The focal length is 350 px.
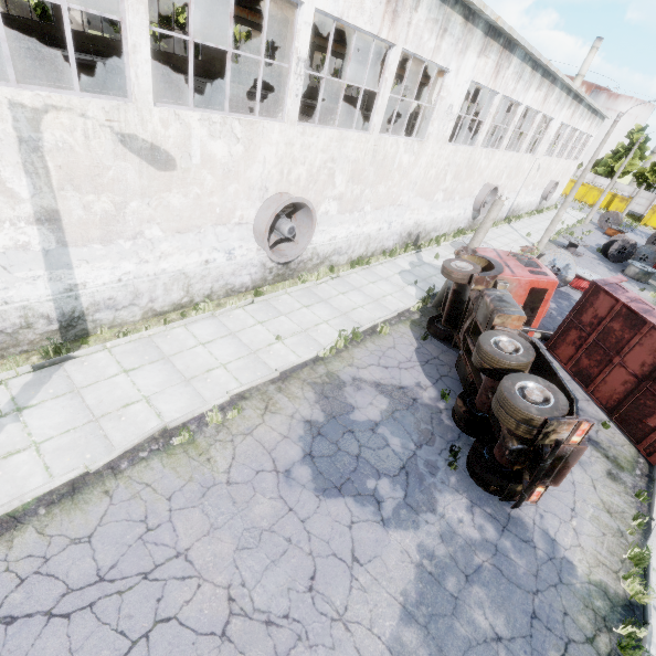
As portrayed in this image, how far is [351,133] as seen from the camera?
11975 mm

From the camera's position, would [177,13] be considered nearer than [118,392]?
No

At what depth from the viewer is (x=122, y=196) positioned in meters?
8.01

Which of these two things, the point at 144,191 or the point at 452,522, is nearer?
the point at 452,522

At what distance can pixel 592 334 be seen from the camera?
1220cm

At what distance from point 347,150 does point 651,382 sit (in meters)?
12.0

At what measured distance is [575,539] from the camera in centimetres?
764

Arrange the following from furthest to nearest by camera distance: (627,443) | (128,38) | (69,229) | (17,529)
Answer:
(627,443)
(69,229)
(128,38)
(17,529)

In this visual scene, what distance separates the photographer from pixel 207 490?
22.2 feet

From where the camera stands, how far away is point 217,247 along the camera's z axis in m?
10.6

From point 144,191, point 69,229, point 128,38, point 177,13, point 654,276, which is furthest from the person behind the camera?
point 654,276

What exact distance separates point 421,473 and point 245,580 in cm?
427

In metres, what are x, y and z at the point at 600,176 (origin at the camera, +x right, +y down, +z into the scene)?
(43.57, -24.33, 55.47)

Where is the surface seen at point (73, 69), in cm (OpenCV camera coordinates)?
(-457, -466, 644)

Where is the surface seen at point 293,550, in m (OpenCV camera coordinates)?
(-0.61, 3.93, 6.28)

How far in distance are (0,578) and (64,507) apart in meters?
1.07

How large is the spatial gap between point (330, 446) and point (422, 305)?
27.2 ft

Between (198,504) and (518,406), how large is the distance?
6.27 m

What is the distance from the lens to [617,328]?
37.4ft

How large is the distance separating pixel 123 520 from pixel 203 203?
7.44 metres

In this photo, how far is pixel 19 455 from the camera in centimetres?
657

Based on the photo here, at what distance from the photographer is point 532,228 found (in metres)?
31.3

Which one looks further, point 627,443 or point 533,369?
point 627,443
